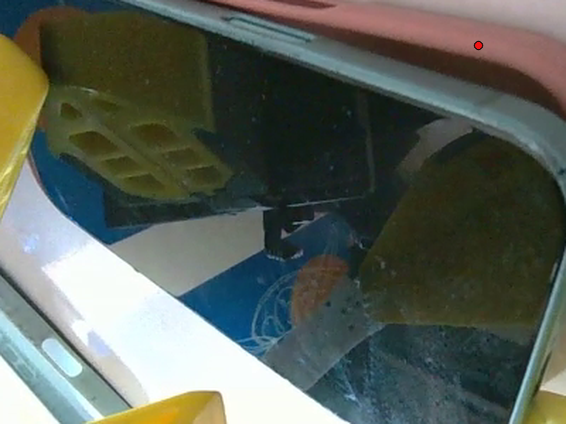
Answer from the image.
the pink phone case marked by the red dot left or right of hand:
Right
